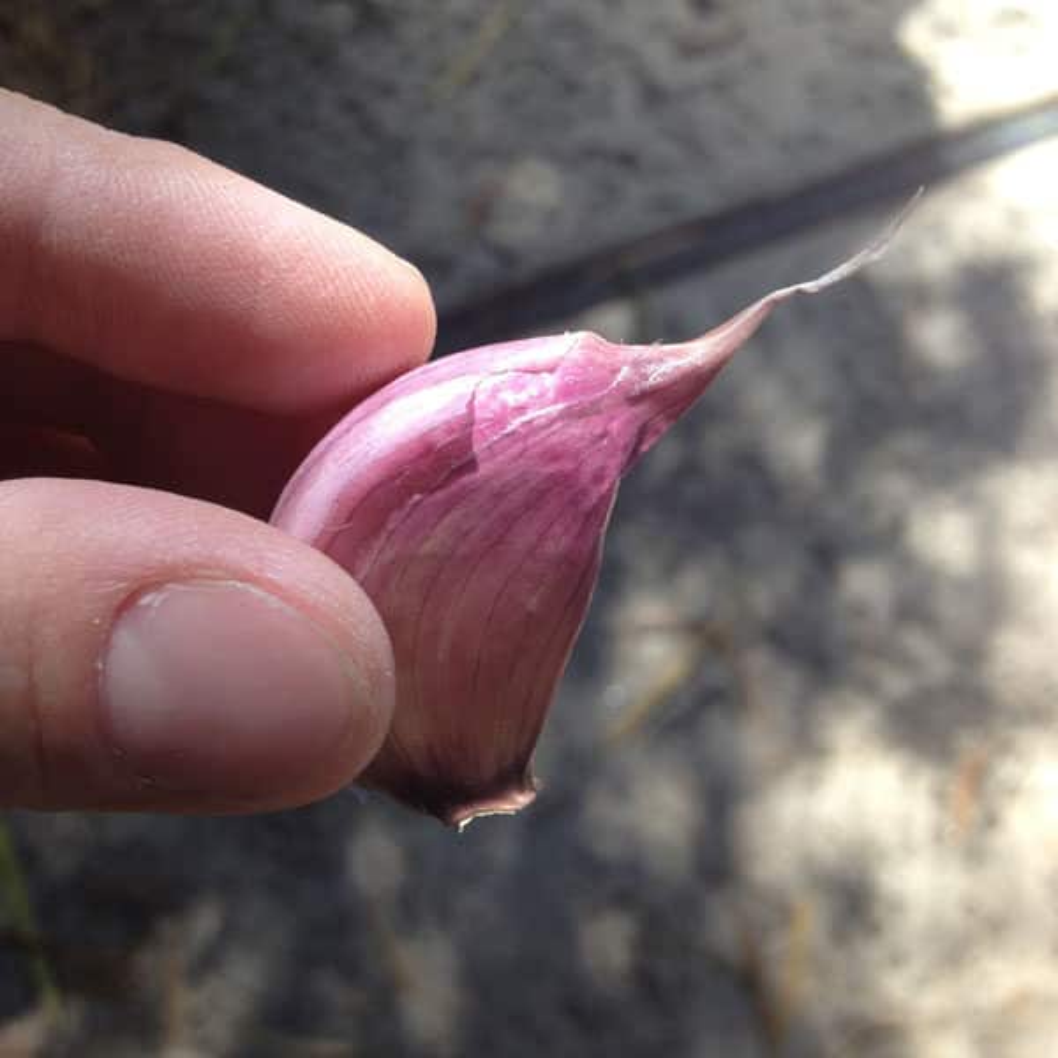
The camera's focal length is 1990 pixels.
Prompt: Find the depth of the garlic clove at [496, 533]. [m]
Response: approximately 0.109 m

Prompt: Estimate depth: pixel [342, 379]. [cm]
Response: approximately 13.1 cm

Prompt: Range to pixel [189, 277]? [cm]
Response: approximately 13.0 cm

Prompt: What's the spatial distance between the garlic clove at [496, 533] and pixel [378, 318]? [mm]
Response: approximately 26 mm

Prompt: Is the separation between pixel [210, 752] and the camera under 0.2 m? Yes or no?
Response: yes

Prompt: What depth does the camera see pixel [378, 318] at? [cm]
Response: approximately 12.9 cm

